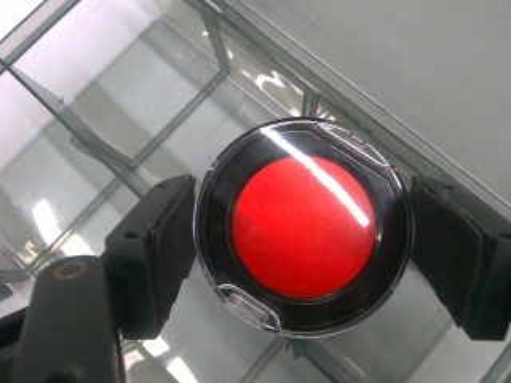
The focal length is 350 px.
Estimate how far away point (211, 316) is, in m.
0.140
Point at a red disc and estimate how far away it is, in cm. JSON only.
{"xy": [304, 222], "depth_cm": 8.5}
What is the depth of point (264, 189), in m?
0.086
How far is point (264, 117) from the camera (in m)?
0.155
